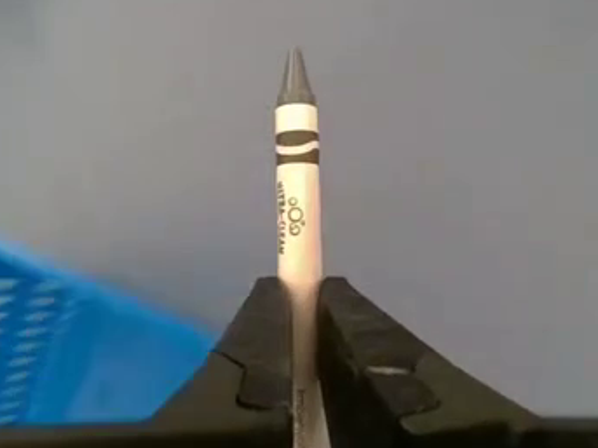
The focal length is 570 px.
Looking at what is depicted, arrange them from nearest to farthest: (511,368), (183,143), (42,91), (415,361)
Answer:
(415,361)
(511,368)
(183,143)
(42,91)

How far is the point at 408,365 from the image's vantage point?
7.3cm

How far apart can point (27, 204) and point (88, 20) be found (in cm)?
9.5

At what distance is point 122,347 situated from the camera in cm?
24.1

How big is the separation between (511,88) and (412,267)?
0.08 metres

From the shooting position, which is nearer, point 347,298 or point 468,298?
point 347,298

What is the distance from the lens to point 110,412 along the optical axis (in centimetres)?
23.9

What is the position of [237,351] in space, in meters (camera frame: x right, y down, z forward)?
(-0.008, 0.017, 0.075)

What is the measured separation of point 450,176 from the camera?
0.716 ft

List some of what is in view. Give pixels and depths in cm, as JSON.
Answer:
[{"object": "grey crayon", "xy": [295, 183], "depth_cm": 9.9}]

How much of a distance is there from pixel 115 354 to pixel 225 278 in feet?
0.20

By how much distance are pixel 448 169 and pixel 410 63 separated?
0.04 m

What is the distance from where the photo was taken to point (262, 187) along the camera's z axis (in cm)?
23.6

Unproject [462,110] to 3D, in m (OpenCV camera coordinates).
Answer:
(0.061, -0.043, 0.220)

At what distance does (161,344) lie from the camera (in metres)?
0.24

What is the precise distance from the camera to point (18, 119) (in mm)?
270

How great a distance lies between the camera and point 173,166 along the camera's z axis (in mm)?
246

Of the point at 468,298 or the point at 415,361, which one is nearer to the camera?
the point at 415,361
